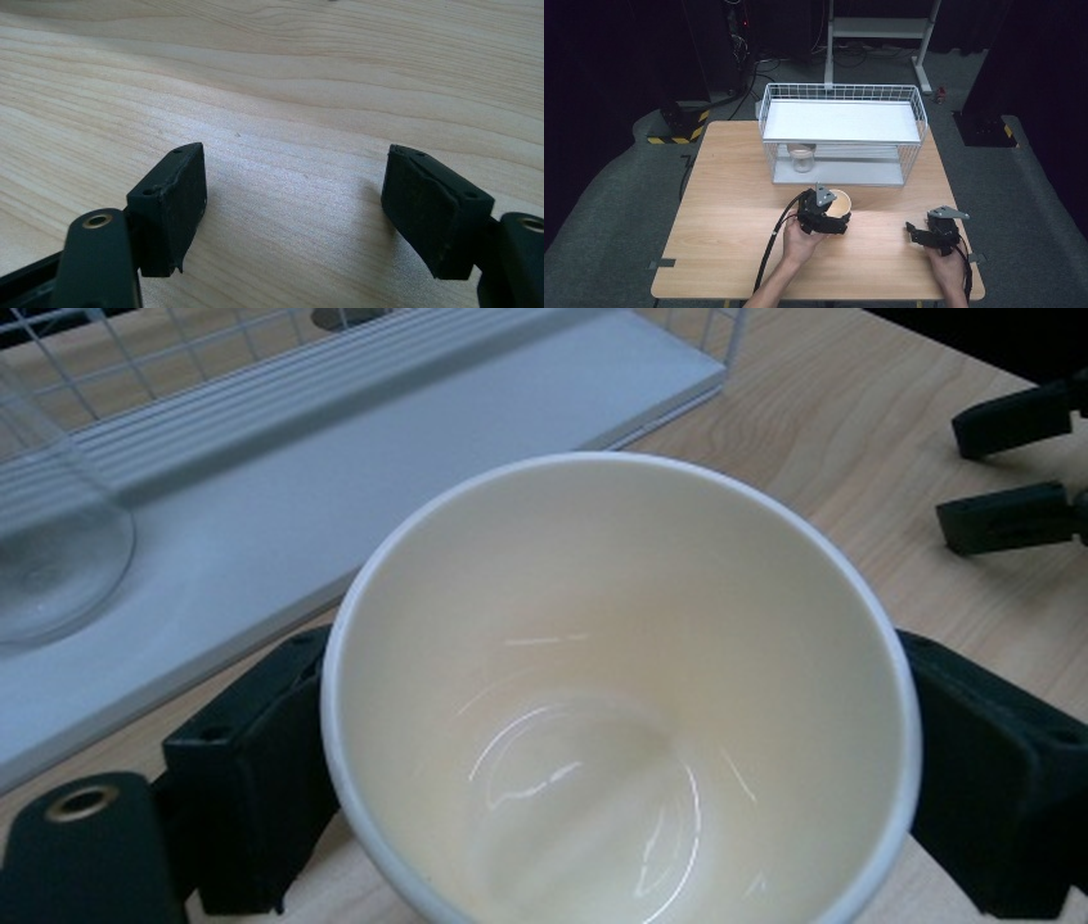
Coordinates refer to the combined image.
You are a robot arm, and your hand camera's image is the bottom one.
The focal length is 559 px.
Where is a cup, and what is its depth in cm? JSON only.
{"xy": [616, 694], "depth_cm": 12.7}
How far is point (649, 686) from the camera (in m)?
0.123
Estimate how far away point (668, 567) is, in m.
0.102
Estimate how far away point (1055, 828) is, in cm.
6.1
